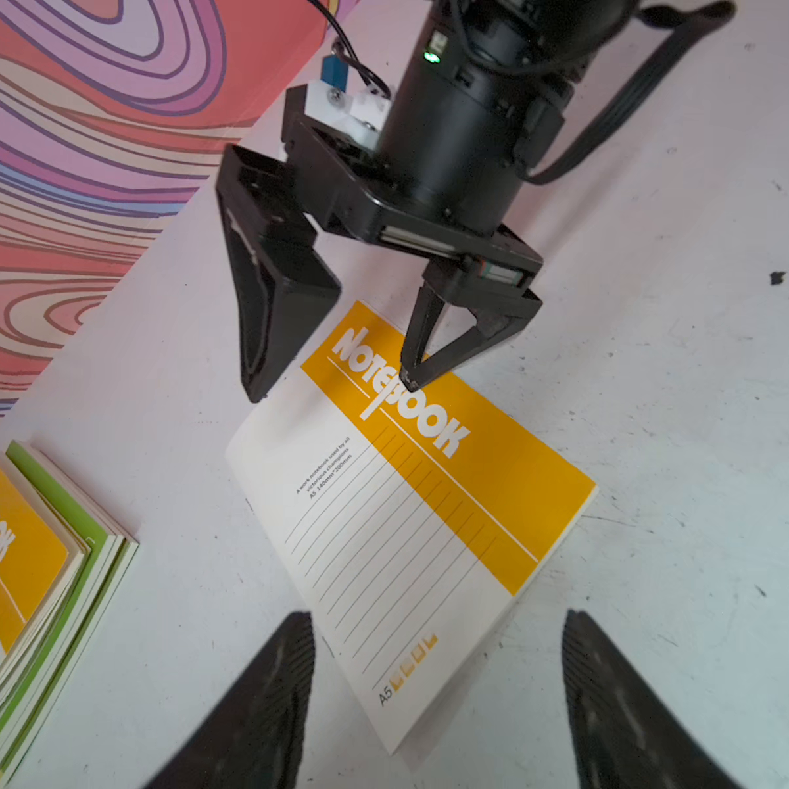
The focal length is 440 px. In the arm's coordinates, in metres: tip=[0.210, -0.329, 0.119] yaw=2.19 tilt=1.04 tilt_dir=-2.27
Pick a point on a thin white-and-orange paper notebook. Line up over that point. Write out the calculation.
Thin white-and-orange paper notebook: at (413, 520)
Where the gripper would land: (536, 649)
Gap right in the image ~ -0.057 m
Gap up in the image ~ 0.055 m
Image right, in the arm's axes = (cos(yaw), sin(yaw)) = (cos(2.19), sin(2.19)) = (-0.580, 0.814)
Image up, in the arm's axes = (-sin(yaw), cos(yaw)) = (-0.814, -0.580)
Move = gap right * image right + gap up * image up = -0.057 * (-0.580, 0.814) + 0.055 * (-0.814, -0.580) = (-0.012, -0.078) m
Goal = tip + move = (0.210, -0.329) + (-0.012, -0.078) = (0.198, -0.407) m
Length of the move = sqrt((-0.012)**2 + (-0.078)**2) = 0.079 m
Lined up before the move (within 0.02 m)? 0.079 >= 0.02, so no
